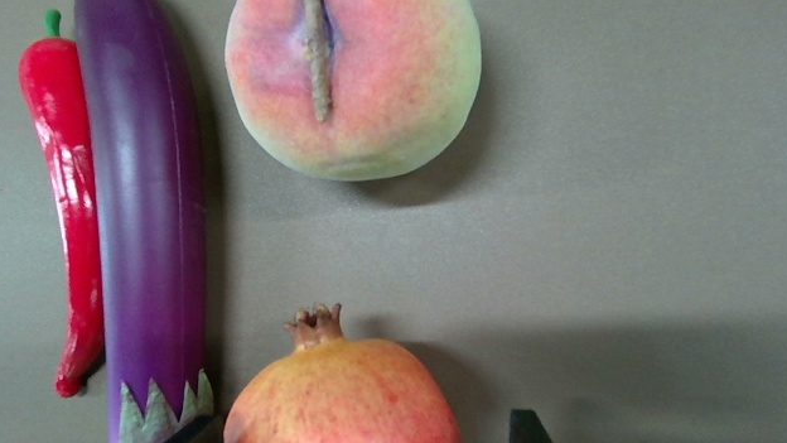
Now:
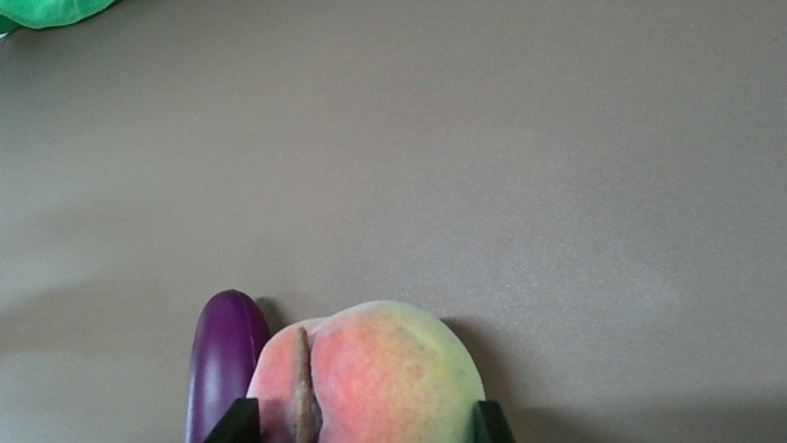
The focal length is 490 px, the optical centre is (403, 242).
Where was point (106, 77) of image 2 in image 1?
out of view
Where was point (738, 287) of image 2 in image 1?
out of view
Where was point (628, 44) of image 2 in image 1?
out of view
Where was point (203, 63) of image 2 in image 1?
out of view
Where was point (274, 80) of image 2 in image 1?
out of view
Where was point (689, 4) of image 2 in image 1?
out of view
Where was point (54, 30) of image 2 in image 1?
out of view
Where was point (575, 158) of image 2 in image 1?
out of view
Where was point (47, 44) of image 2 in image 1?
out of view
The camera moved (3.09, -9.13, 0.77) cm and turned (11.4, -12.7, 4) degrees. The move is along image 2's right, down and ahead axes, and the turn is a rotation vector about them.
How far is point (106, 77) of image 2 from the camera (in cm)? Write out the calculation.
In image 1: out of view, so can't triangulate
Estimated depth ≈ 35.0 cm
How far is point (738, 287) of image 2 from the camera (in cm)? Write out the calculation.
In image 1: out of view, so can't triangulate
Estimated depth ≈ 16.0 cm
